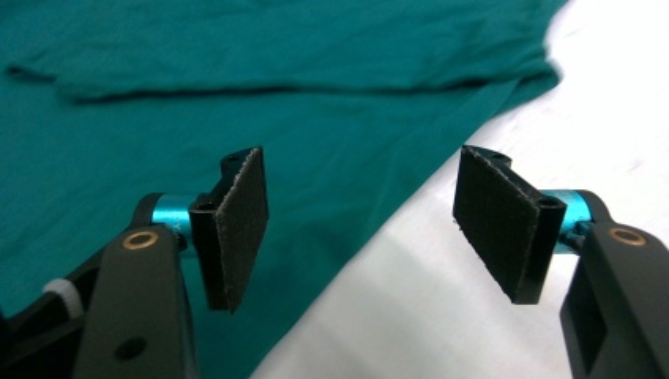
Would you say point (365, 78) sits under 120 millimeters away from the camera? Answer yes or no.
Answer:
no
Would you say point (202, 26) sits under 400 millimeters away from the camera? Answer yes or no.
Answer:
yes
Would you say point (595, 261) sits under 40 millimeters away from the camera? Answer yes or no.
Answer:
no
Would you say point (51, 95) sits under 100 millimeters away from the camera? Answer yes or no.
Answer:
no
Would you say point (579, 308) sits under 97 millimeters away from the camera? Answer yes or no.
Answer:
yes
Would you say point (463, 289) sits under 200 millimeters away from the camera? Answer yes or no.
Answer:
yes
